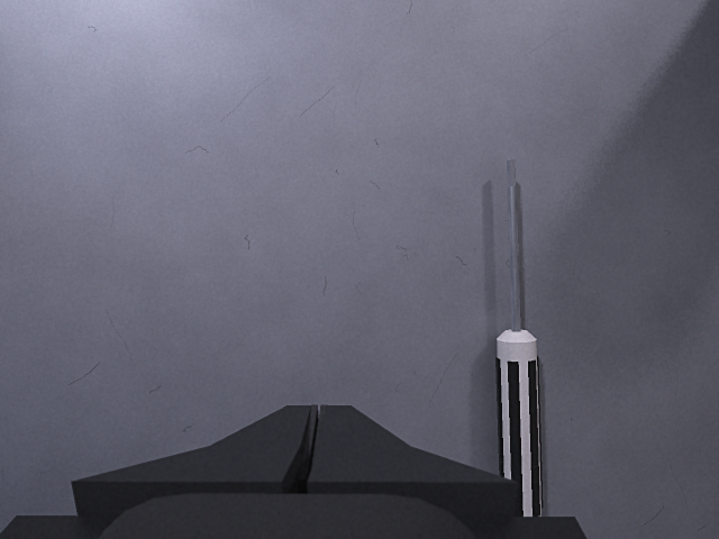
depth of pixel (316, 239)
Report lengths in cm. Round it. 18 centimetres
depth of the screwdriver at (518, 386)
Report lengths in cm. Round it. 18 centimetres
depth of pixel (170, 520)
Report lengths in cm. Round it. 6 centimetres
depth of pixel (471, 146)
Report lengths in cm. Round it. 19 centimetres
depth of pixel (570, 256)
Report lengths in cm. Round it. 20 centimetres
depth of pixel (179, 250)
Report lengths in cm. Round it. 18 centimetres
